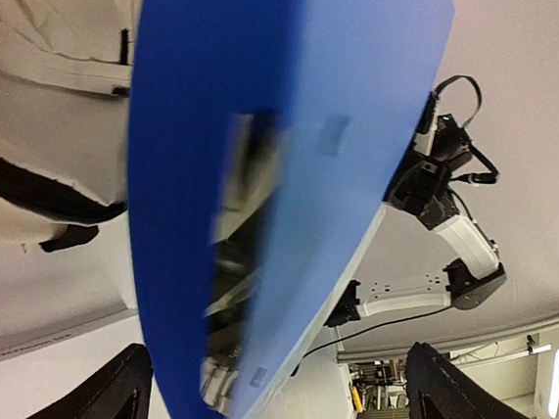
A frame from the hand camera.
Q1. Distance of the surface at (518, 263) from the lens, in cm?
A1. 69.8

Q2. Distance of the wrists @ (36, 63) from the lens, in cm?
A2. 25.9

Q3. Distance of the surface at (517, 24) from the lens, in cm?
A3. 58.6

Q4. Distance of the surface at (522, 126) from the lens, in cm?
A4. 64.1

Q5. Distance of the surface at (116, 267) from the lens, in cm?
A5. 35.3

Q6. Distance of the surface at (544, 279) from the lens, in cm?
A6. 67.1

